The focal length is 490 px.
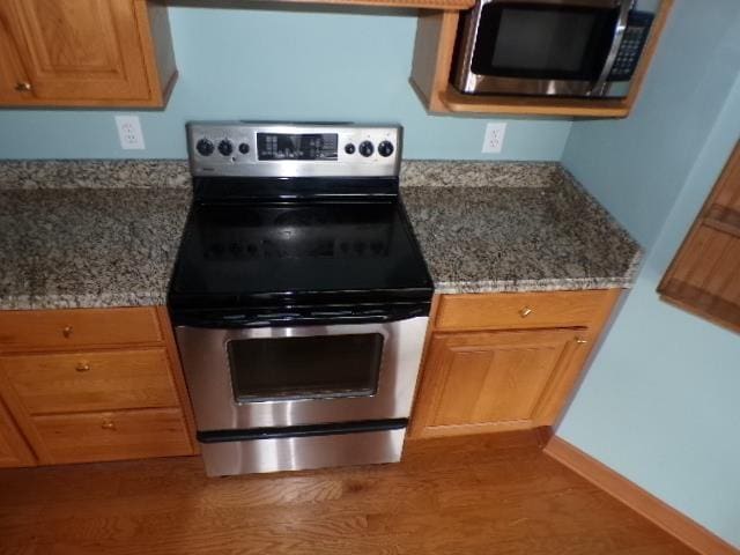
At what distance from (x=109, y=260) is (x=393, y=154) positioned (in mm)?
906

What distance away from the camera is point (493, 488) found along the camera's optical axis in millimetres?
1765

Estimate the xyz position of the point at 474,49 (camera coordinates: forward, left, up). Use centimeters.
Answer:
(119, -26, 56)

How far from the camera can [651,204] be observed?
4.43 feet

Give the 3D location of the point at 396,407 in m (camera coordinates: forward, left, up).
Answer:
(1.57, -0.08, -0.42)

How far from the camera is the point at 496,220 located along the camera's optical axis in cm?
161

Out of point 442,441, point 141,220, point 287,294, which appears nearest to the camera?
point 287,294

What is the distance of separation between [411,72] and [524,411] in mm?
1221

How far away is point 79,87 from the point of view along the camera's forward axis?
119cm

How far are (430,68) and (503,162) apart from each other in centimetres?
57

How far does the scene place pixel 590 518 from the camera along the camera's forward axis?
169 cm

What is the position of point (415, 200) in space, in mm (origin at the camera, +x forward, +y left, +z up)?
(1689, -158, 266)

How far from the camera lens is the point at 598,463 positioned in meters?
1.76

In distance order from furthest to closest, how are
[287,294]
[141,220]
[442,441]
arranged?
[442,441] > [141,220] > [287,294]

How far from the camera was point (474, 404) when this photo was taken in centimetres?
167

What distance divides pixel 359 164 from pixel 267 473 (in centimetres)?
113

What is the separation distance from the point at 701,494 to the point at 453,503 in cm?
79

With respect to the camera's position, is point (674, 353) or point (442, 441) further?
point (442, 441)

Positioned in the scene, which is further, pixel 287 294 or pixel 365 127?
pixel 365 127

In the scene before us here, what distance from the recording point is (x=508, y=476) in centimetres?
180

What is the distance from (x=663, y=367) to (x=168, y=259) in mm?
1464

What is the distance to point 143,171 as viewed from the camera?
1590 millimetres
